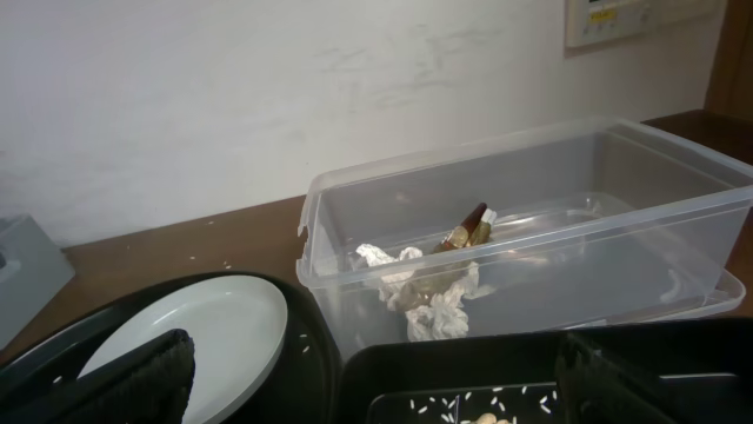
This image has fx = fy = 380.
(1) How big is the sideways gap from the hand to the plate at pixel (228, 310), and which way?
Solution: left 0.151 m
(2) From the fingertips, how far forward (along the gripper axis) is the plate?
Solution: ~0.242 m
